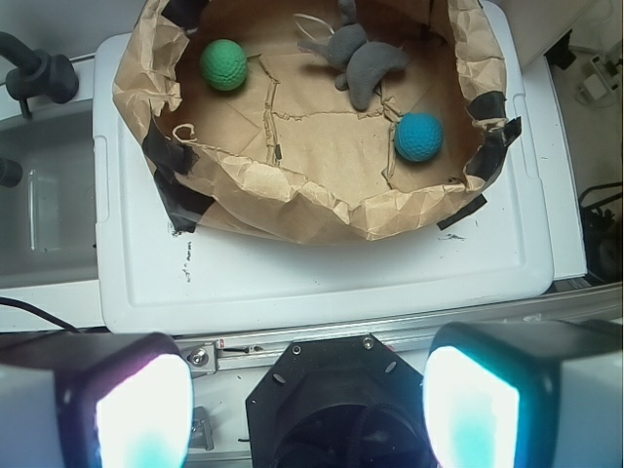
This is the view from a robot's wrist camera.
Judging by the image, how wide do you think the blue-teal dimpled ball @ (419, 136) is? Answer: 0.040 m.
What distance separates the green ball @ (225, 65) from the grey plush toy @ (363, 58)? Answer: 0.114 m.
